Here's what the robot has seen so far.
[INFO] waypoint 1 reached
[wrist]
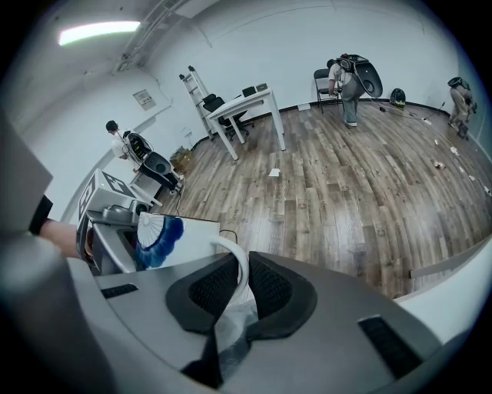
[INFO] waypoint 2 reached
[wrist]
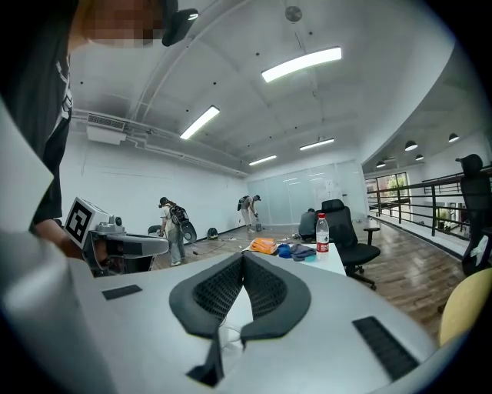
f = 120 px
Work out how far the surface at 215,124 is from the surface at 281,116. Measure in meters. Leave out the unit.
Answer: 2.15
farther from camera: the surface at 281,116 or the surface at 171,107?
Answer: surface at 281,116
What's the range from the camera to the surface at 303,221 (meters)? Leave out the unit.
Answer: 2.66
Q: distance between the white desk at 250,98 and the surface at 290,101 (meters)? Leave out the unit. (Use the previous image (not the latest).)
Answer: 1.81
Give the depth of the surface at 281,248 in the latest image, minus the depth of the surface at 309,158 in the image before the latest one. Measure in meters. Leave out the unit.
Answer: -0.55
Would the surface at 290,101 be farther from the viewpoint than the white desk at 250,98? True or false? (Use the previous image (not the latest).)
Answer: true
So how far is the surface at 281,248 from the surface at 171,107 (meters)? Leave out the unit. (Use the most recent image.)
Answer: 3.74
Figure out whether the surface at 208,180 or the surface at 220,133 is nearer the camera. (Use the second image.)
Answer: surface at 220,133
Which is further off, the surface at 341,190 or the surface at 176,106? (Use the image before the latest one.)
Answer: surface at 176,106
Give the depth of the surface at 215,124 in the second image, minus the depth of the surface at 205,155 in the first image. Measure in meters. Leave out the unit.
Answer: 0.79
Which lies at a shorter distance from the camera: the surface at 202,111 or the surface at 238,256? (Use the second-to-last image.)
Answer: surface at 238,256
